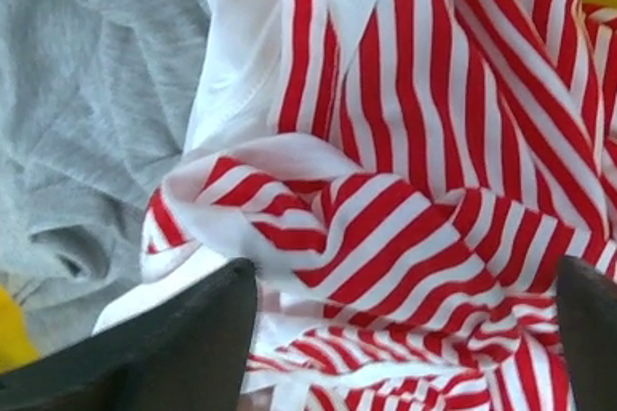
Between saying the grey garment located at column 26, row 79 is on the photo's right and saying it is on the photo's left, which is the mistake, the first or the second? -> The first
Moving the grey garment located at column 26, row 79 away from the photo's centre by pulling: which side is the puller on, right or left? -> Left
